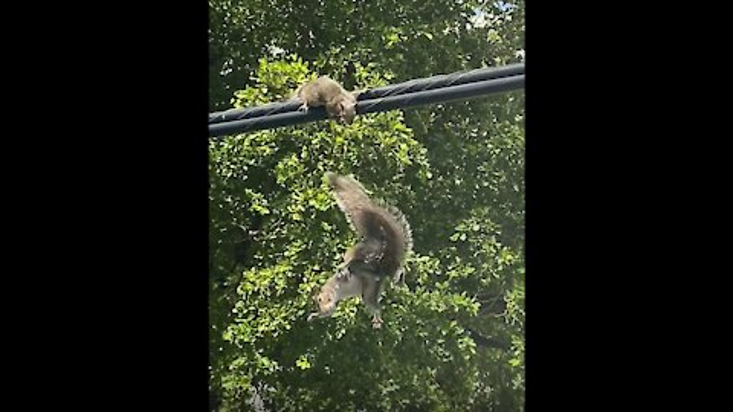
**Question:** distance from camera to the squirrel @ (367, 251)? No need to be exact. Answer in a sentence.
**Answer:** In camera coordinates, the squirrel @ (367, 251) has a depth of 3.61 metres.

